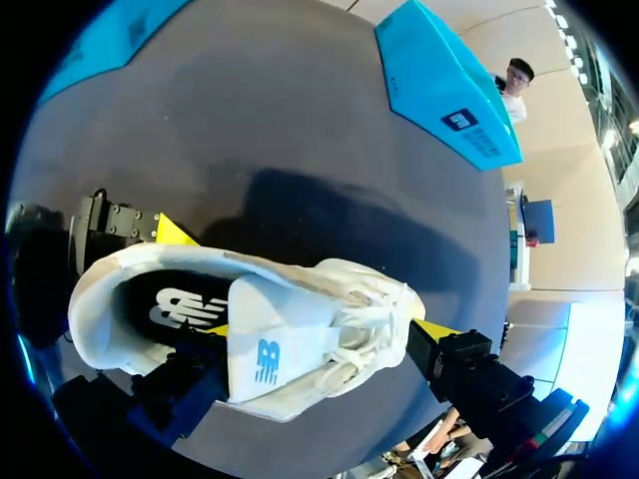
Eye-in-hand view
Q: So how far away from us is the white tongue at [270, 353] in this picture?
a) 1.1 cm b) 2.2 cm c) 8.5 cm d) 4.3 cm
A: c) 8.5 cm
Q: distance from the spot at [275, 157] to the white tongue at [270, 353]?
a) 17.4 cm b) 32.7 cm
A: a) 17.4 cm
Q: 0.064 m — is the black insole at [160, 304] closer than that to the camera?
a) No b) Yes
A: a) No
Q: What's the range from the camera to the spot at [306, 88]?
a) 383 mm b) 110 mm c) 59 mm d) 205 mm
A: d) 205 mm
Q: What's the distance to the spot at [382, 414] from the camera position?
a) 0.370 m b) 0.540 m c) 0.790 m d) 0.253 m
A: d) 0.253 m
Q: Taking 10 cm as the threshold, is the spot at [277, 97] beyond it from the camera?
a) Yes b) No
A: a) Yes
